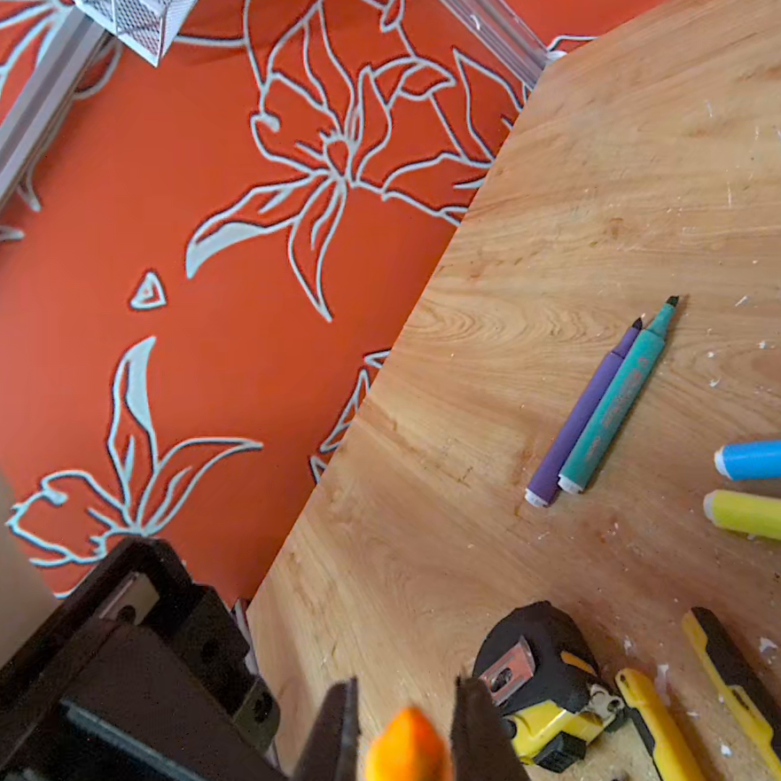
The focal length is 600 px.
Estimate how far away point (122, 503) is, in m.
0.661
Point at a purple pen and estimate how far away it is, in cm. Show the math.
Location: (585, 412)
Endpoints: (535, 504), (637, 320)
Apparent size = sqrt((637 - 535)^2 + (504 - 320)^2) = 210 px
Physical size: about 12.2 cm
Depth = focal length * physical size / apparent size = 600 * 12.2 / 210 = 34.9 cm
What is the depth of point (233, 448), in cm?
70.0
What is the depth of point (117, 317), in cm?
63.7
